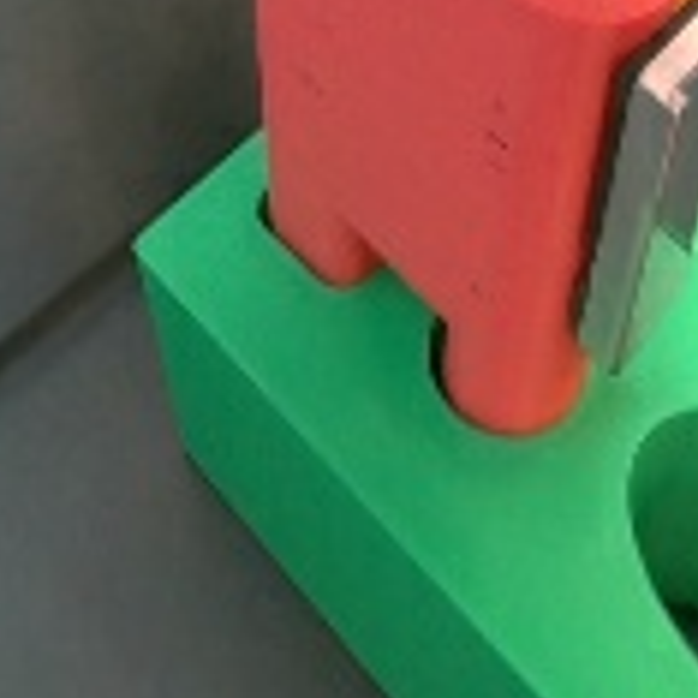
the point at x=420, y=26 range from camera: 122 millimeters
the point at x=611, y=253 distance from viewpoint: 123 millimeters
closer one (the point at x=187, y=402, the point at x=62, y=20): The point at x=187, y=402
estimated depth of the point at x=396, y=450: 154 millimeters
the point at x=527, y=62/the point at x=295, y=557 farther from lens: The point at x=295, y=557
